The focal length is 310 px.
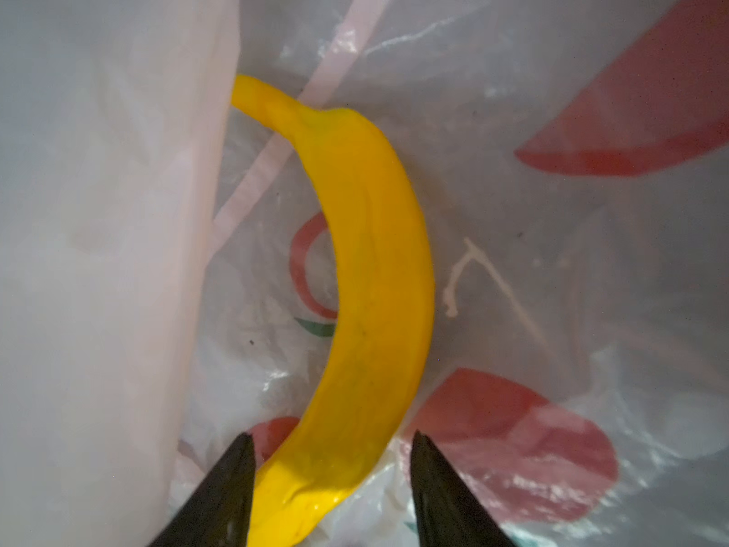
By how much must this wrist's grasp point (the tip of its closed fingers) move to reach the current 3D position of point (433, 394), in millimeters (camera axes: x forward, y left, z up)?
(20, -35, 9)

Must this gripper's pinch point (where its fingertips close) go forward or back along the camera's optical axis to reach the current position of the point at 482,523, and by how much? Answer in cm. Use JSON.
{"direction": "back", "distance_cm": 3.1}

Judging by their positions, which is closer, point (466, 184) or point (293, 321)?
point (466, 184)

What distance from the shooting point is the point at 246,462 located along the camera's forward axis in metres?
0.082

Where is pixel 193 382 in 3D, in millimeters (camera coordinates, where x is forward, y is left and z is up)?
(140, 83, -49)

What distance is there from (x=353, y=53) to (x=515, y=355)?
105 millimetres

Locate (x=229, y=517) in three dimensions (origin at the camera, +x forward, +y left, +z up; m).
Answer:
(0.070, 0.032, -0.054)

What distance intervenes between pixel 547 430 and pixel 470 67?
109 millimetres

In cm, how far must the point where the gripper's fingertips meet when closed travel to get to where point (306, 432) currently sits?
1.4

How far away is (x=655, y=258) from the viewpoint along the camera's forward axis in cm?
9.2

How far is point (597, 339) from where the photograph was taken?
0.099 m

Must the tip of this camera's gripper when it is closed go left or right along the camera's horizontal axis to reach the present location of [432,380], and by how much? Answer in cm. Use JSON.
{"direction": "right", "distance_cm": 3.4}

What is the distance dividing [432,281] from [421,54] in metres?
0.064

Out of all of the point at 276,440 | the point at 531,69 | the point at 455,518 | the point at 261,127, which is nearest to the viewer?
the point at 455,518

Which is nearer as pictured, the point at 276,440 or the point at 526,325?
the point at 526,325

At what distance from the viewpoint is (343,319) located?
10.0cm

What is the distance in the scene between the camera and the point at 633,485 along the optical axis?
10.4cm

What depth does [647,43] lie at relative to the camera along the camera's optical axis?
0.272 feet

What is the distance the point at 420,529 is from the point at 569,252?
3.37 inches

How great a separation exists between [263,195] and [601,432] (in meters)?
0.136

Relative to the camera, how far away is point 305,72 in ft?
0.335

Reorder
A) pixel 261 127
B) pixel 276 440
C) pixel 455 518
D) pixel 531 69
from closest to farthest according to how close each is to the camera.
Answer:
pixel 455 518 < pixel 531 69 < pixel 261 127 < pixel 276 440

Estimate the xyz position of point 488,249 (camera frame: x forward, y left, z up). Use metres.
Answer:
(0.101, -0.038, 0.007)

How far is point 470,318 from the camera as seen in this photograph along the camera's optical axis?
4.19 inches

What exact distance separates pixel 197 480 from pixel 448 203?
0.172 m

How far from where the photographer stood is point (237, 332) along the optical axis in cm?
12.9
